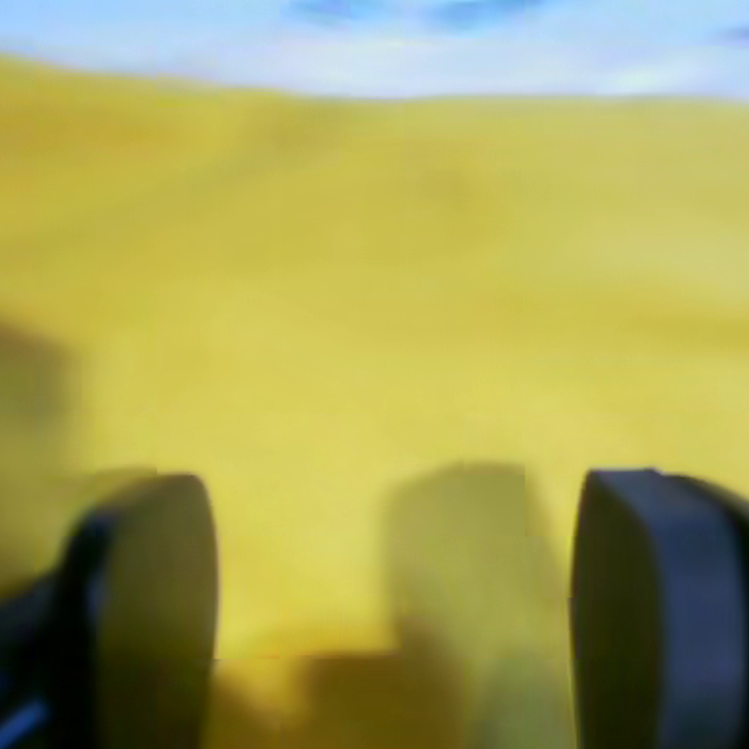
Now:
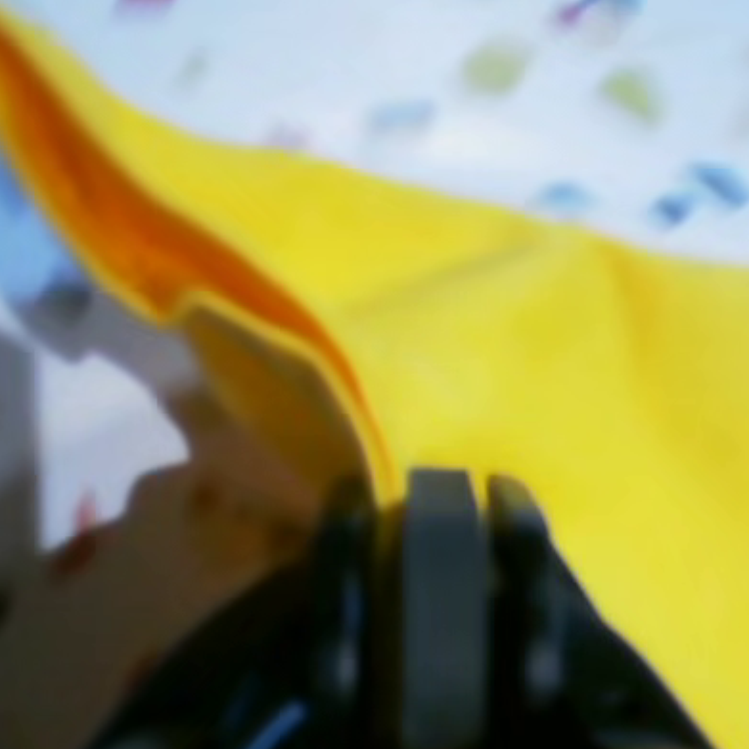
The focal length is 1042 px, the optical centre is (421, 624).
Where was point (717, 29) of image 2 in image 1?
out of view
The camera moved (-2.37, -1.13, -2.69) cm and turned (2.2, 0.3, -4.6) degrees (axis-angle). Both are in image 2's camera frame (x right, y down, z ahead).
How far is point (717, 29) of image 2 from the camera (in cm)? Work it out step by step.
In image 1: out of view, so can't triangulate
Estimated depth ≈ 19.0 cm
